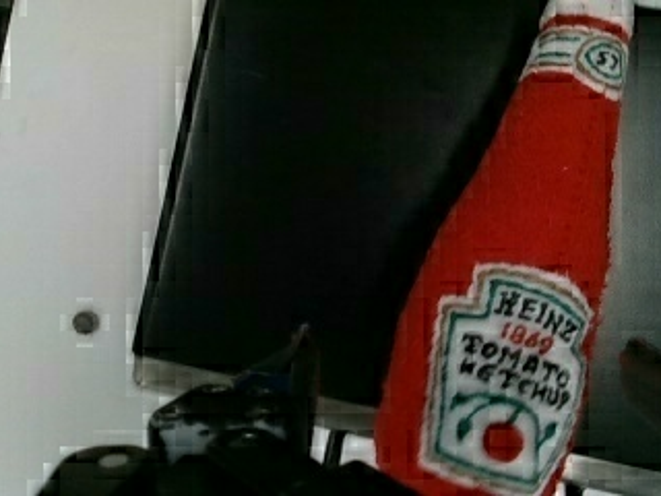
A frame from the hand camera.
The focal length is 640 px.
How much distance separates the camera from pixel (226, 435)? Measure in cm. Just the number.
Answer:
10.4
camera to pixel (286, 447) distance pls
Measure in cm. Just the number.
Answer:
10.2
Which one is deeper in the image, pixel (304, 461) or pixel (290, 391)?
Answer:
pixel (290, 391)
Quick one: depth of pixel (228, 441)? Measure in cm. Just the number.
Answer:
10.2
Measure the straight-line distance from pixel (199, 457) to pixel (228, 441). Measure in cm. Just the number.
Answer:
0.7
Determine whether pixel (127, 461) is located at a distance greater than 7.5 centimetres from the camera.
Answer:
Yep.
What's the depth to pixel (199, 457)? Measure in cm. Just the number.
Answer:
10.6
